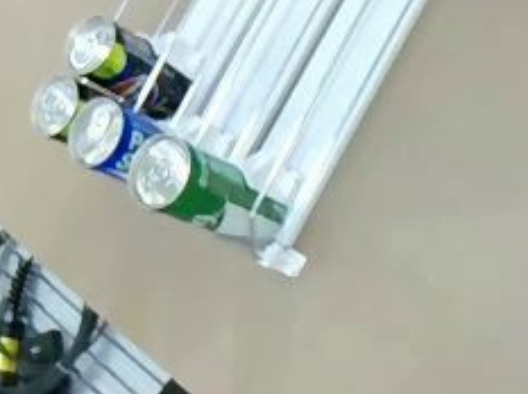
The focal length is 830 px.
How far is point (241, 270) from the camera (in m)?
0.66
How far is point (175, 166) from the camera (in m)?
0.53
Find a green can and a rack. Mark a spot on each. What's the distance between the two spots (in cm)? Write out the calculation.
Green can: pixel (182, 182), depth ≈ 52.2 cm
Rack: pixel (288, 39), depth ≈ 67.6 cm
Offset across the image ≈ 14.1 cm
Depth offset = 67.6 - 52.2 = 15.4 cm
Straight-line distance = √(offset across the image² + depth offset²) = √(14.1² + 15.4²) = 20.9 cm
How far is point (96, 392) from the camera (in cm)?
89.1
